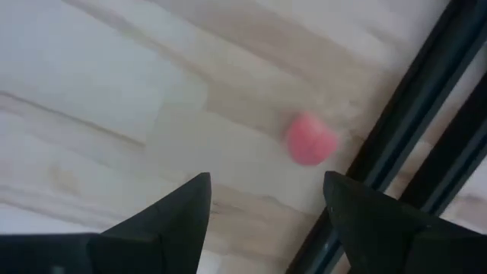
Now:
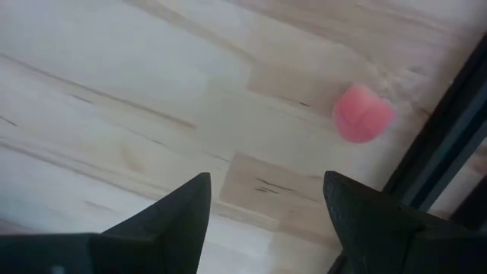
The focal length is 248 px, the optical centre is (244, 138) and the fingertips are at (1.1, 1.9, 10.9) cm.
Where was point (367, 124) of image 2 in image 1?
[317, 149]
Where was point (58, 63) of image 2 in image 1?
out of view
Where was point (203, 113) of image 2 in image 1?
[155, 132]
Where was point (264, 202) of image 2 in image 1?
[215, 223]
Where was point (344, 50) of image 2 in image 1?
[295, 80]
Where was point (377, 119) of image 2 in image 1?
[324, 145]
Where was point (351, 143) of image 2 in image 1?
[301, 167]
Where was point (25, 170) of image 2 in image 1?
out of view
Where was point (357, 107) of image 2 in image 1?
[307, 134]
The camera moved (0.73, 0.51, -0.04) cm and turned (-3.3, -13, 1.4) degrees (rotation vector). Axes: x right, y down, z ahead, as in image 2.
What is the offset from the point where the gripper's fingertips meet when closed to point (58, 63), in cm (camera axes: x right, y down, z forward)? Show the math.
Match in image 1: out of view, so can't triangulate
Depth ≈ 16.6 cm
Right of the camera ≈ -12.6 cm
Down from the camera ≈ -5.1 cm
From the fingertips = (right, down, depth) − fingertips = (-12.6, -5.1, 16.6) − (1.1, 1.9, 10.9) = (-13.7, -7.0, 5.7) cm
Is that point where the fingertips would close? no
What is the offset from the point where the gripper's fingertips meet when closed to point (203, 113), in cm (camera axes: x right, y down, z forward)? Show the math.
Match in image 1: (155, 132)
Lens distortion: small
Without the rotation = (155, 132) rotated by (3.3, 13, -1.4) degrees = (214, 120)
Shift in x = 214 − 203 = 11 px
Pixels from centre = 214 − 244 = -30 px
Depth = (focal length × move right − pixels from centre × move ahead) ÷ shift = (248 × 0.73 − (-30) × (-0.04)) ÷ 11 = (181.04 − 1.2) ÷ 11 = 179.84 ÷ 11 = 16.3 cm
Right of the camera = (x − centre x) × depth ÷ focal length = (203 − 244) × 16.3 ÷ 248 = -2.7 cm
Down from the camera = (y − centre y) × depth ÷ focal length = (113 − 138) × 16.3 ÷ 248 = -1.6 cm
From the fingertips = (right, down, depth) − fingertips = (-2.7, -1.6, 16.3) − (1.1, 1.9, 10.9) = (-3.8, -3.5, 5.4) cm
Is that point where the fingertips would close? no
